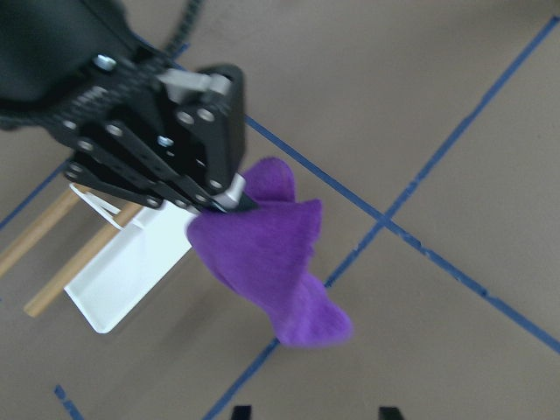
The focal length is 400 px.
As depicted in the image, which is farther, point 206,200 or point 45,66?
point 206,200

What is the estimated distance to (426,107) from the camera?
1.632 feet

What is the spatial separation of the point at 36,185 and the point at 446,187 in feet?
1.814

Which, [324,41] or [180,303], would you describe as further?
[324,41]

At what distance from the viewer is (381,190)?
47.3 centimetres

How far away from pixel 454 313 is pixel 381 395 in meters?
0.111

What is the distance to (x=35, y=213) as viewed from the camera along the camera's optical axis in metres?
0.566

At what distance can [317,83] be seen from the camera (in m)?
0.542

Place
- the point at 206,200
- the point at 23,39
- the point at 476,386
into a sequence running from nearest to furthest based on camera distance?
1. the point at 23,39
2. the point at 206,200
3. the point at 476,386

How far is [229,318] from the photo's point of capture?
459 mm

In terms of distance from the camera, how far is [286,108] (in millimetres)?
538

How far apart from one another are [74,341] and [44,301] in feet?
0.357

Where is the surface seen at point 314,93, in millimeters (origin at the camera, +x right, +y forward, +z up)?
(44, 537, 153)

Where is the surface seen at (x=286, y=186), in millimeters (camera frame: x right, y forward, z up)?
(4, 269, 15)

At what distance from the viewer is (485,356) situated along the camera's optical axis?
0.394 metres

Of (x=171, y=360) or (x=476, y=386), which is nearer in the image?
(x=476, y=386)

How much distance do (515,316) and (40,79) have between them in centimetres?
43.8

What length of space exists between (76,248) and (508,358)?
20.30 inches

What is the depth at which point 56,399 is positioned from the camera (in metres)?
0.467

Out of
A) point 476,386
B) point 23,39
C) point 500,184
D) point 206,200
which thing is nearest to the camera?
point 23,39

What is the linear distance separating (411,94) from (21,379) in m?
0.590

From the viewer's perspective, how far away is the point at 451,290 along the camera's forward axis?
1.383 feet

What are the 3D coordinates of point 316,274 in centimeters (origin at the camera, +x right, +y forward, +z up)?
(4.0, 45.6, -7.4)
